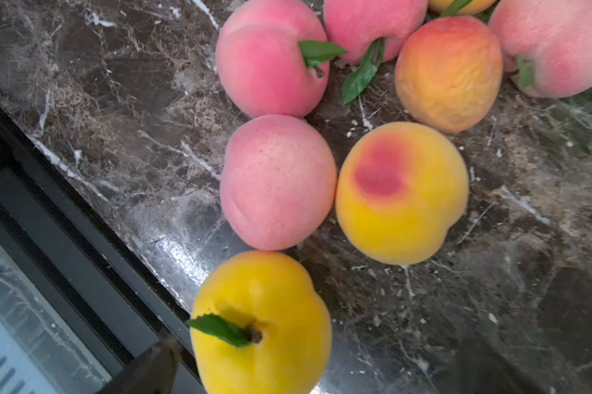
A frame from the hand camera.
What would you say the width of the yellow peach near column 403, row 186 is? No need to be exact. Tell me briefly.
Roughly 7 cm.
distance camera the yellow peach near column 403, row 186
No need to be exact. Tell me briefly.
Close to 15 cm.
